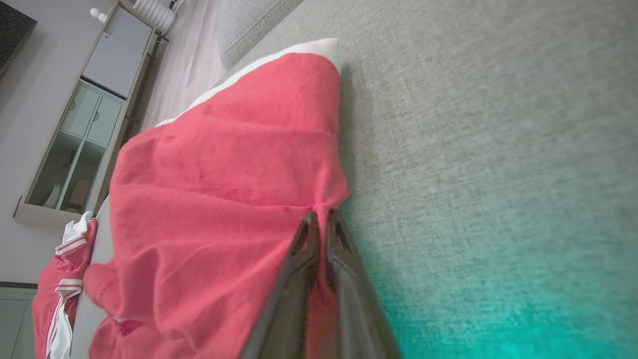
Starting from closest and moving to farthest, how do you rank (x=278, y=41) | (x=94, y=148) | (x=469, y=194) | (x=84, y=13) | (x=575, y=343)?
1. (x=575, y=343)
2. (x=469, y=194)
3. (x=278, y=41)
4. (x=94, y=148)
5. (x=84, y=13)

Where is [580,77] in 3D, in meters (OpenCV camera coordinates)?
(0.081, -0.038, 0.071)

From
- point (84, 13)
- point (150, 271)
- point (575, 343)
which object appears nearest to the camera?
point (575, 343)

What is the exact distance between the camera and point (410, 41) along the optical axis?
0.373 ft

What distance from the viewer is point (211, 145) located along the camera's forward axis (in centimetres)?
11.2

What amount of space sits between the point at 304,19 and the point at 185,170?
156 millimetres

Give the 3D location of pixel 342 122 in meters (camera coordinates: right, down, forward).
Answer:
(0.012, -0.038, 0.123)

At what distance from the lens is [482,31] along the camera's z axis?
3.71 inches

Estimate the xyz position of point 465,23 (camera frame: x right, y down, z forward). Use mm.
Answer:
(61, -74, 100)

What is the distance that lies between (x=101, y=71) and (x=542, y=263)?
268.3 centimetres

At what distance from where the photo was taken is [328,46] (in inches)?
4.66

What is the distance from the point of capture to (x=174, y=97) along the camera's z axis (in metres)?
1.715

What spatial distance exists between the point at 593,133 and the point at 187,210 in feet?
0.473

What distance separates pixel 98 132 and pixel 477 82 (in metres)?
2.404

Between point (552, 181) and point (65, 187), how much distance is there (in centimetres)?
233.5

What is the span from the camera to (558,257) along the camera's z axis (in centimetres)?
6.4

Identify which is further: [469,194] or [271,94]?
[271,94]

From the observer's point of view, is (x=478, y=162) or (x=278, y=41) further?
(x=278, y=41)

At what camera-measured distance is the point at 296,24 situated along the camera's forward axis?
0.646ft

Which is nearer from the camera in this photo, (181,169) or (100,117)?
(181,169)

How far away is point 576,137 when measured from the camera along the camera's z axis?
0.224 ft

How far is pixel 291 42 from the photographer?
7.35 inches

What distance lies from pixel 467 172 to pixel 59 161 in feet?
8.219
